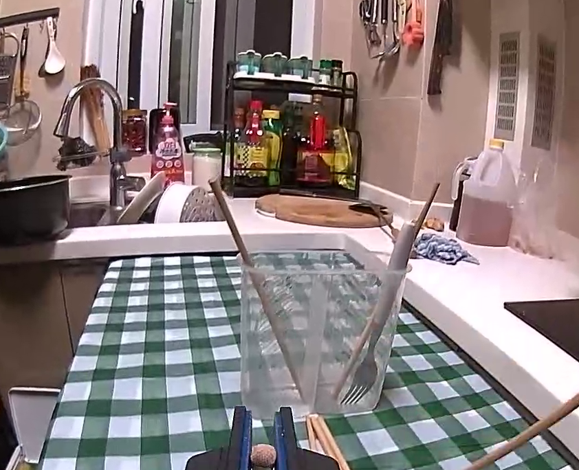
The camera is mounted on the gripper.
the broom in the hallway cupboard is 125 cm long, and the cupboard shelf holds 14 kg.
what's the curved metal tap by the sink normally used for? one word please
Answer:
washing
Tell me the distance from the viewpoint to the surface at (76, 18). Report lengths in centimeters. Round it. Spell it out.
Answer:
One hundred twelve centimetres
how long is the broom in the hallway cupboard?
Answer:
the broom is 125 cm long.
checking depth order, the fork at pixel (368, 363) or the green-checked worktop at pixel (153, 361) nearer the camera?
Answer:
The fork
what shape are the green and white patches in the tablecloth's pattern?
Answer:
small squares
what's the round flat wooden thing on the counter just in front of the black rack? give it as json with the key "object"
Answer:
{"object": "cutting board"}
